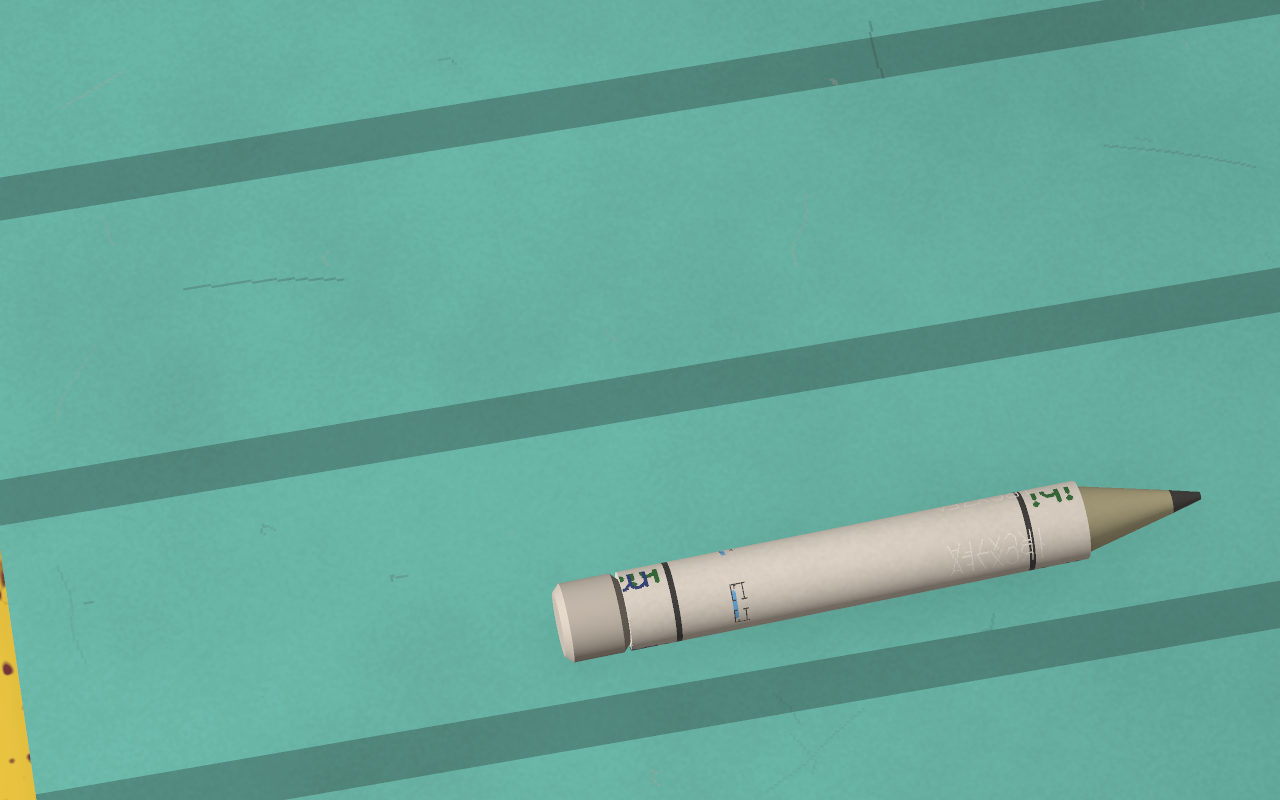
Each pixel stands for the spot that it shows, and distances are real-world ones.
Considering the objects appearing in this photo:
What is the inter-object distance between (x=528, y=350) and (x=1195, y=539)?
0.097 m

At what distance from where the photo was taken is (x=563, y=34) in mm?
701

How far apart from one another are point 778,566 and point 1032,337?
0.181 ft

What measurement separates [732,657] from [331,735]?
5.6cm

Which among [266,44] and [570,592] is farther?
[266,44]

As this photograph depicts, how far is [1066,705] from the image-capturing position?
2.163 feet

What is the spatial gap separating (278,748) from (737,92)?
0.119 m

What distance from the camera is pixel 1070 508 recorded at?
65.9 cm

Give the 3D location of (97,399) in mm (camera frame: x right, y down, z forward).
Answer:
(-76, 0, 677)

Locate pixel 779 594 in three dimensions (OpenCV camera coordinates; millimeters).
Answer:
(19, 26, 655)

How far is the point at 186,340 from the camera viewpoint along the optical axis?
681mm

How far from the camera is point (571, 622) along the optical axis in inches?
25.68

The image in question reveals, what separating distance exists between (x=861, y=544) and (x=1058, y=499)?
0.028 meters

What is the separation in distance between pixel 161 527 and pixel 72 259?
0.143 feet

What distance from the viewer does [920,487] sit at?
0.673 meters

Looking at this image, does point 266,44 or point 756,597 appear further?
point 266,44

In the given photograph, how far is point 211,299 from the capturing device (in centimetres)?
68.3

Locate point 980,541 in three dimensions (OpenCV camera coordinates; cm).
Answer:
(4.6, 1.9, 65.8)

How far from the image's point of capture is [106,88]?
697mm

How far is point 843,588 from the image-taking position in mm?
657
